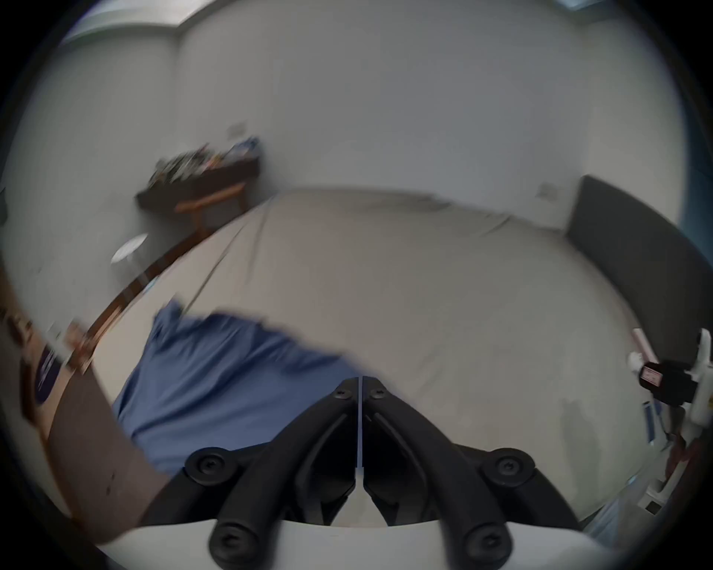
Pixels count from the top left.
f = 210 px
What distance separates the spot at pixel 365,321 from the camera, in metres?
It's 0.345 m away.

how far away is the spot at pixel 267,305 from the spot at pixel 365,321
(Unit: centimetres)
Roughly 18.2 cm in a straight line.

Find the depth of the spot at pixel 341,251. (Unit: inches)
About 19.1 in from the camera.

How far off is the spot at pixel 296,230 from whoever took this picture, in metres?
0.557 m or so.

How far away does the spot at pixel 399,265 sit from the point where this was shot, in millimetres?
Depth: 450 mm.

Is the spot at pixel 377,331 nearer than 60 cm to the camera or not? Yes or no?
yes

